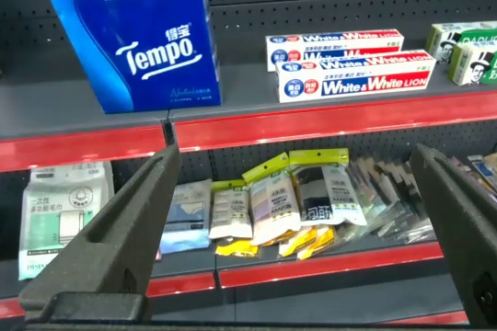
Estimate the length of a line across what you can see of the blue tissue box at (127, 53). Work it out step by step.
Actual size ≈ 15.9 cm
Edges: (78, 57), (212, 47)
Apparent size = √((212 - 78)² + (57 - 47)²) = 134 px
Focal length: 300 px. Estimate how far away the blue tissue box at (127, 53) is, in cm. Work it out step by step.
Depth = focal length × actual size / apparent size = 300 × 15.9 / 134 = 35.6 cm
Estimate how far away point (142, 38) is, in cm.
34.4
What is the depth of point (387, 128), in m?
0.41
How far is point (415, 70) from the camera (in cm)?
39.9
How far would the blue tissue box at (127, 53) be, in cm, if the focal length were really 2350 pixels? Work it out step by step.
Depth = focal length × actual size / apparent size = 2350 × 15.9 / 134 = 278.8 cm
